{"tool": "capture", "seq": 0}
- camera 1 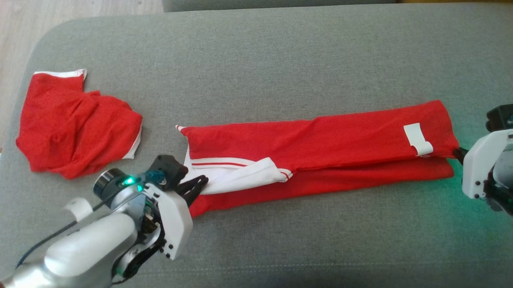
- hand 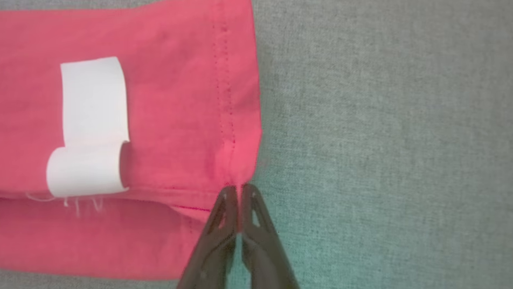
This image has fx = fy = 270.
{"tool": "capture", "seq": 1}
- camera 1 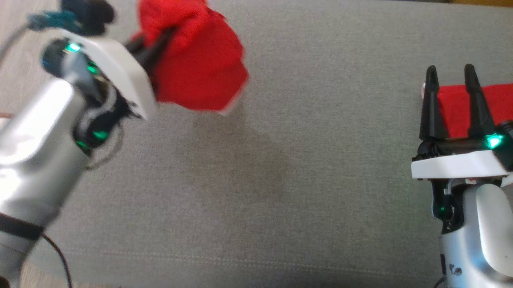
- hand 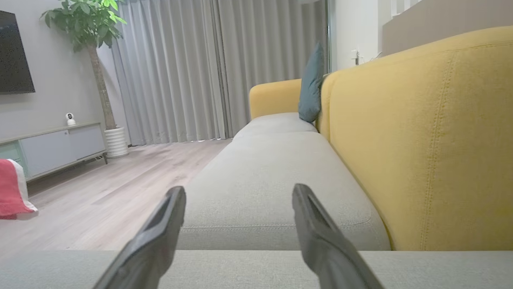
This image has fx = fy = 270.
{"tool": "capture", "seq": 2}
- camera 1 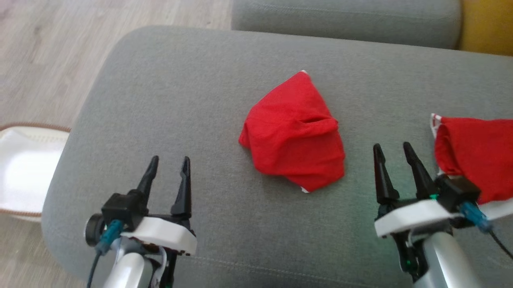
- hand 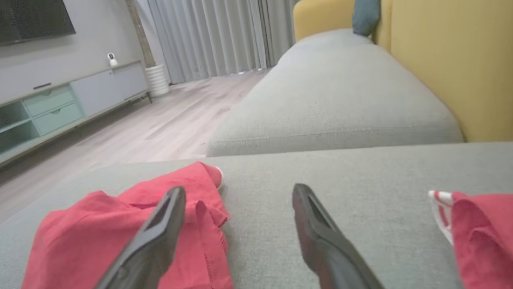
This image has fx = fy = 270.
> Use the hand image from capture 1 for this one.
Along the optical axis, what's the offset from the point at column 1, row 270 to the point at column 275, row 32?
The point at column 275, row 32 is farther by 3.148 m.
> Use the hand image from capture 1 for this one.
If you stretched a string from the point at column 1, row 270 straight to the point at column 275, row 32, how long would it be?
roughly 3.619 m
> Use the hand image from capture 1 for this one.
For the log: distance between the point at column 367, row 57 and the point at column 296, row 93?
That's roughly 0.936 m.
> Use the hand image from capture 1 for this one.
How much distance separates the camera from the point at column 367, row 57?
About 1.890 m.
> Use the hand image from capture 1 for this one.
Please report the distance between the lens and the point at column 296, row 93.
That's 2.759 m.
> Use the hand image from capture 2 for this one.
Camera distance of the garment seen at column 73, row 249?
0.172 m.
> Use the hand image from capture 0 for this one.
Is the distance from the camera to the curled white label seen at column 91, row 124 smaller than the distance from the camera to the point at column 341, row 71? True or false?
True
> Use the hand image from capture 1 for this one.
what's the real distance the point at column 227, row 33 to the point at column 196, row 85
Around 0.789 m, point to point.
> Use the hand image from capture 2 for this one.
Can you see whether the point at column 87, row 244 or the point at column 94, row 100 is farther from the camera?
The point at column 94, row 100 is farther.
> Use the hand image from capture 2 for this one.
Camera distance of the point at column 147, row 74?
The camera is 3.247 m from the point at column 147, row 74.
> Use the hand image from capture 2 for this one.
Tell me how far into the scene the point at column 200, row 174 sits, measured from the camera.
Close to 0.279 m.
